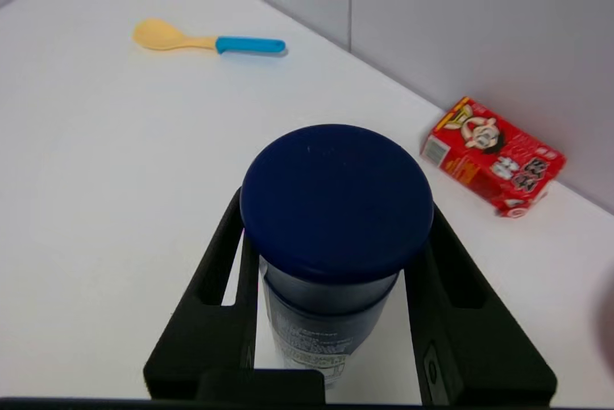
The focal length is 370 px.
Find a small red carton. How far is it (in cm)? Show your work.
Pixel: (490, 156)
Endpoints: (437, 122), (545, 194)
Span in pixels = √((545 - 437)² + (194 - 122)²) = 130 px
Real span ≈ 9.6 cm
Distance = focal length · real span / span in pixels = 370 · 9.6 / 130 = 27.3 cm
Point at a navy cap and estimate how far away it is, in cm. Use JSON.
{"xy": [336, 199], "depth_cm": 10.8}
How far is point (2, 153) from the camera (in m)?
0.376
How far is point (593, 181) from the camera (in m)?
0.281
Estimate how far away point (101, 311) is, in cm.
29.0
